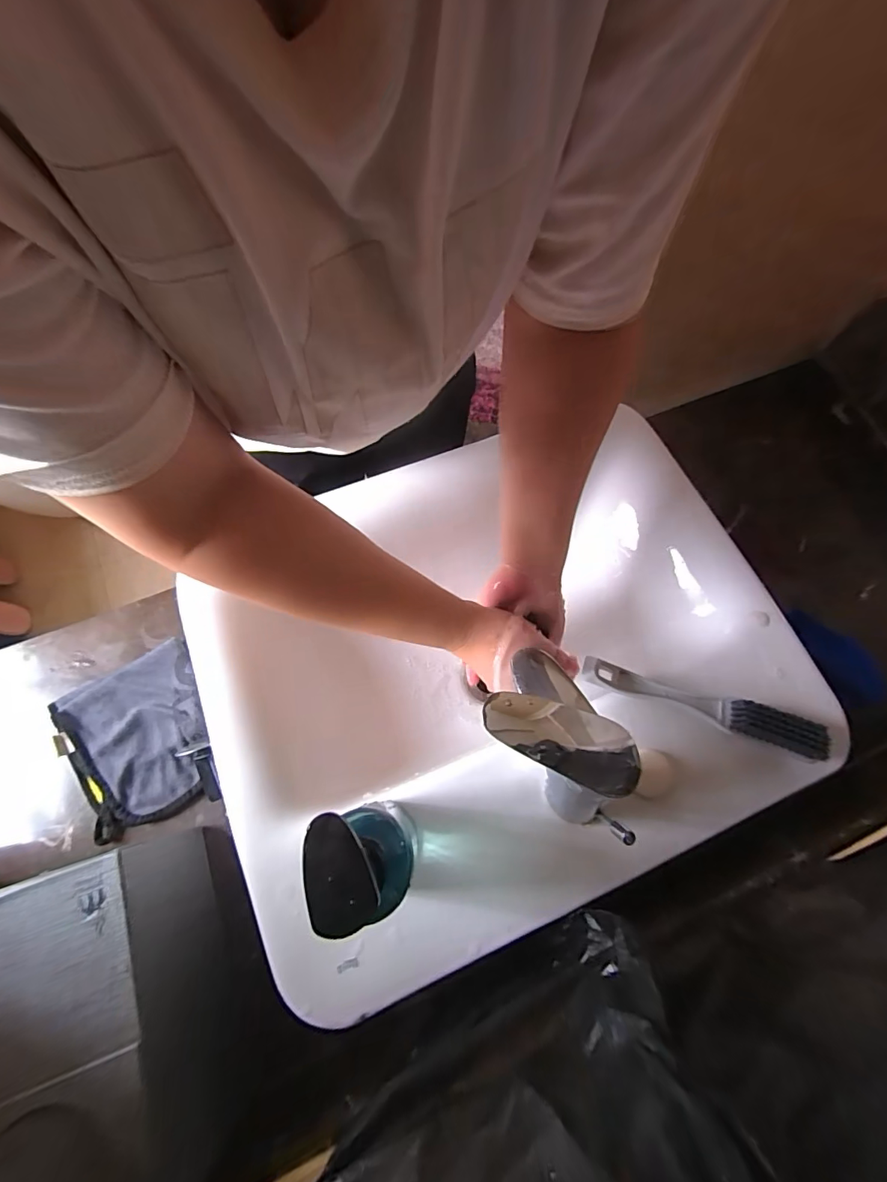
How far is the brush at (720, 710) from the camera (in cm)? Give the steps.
Edges: (584, 661), (830, 746)
Physical size parallel to the image plane ≈ 22.9 cm
Size in the image = √((830 − 584)² + (746 − 661)²) = 260 px
Focal length ≈ 460 px
Depth = focal length × physical size ÷ size in the image = 460 × 22.9 ÷ 260 = 40.5 cm
